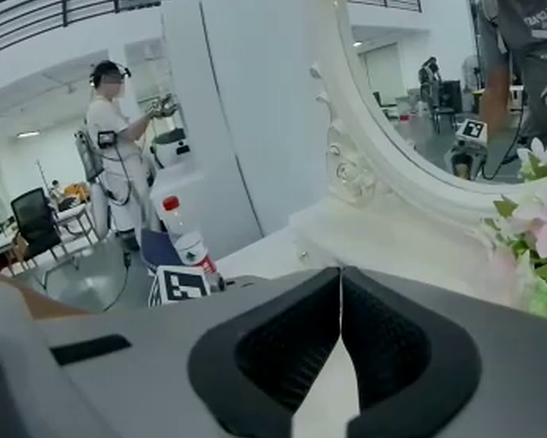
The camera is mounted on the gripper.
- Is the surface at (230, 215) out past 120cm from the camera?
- Yes.
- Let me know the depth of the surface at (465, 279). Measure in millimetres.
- 263mm.
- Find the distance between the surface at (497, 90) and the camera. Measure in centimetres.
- 18.6cm.
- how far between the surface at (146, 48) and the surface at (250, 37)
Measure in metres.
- 3.272m.
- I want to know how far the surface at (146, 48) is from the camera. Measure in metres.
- 2.816m.
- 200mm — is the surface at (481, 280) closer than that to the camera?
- No.
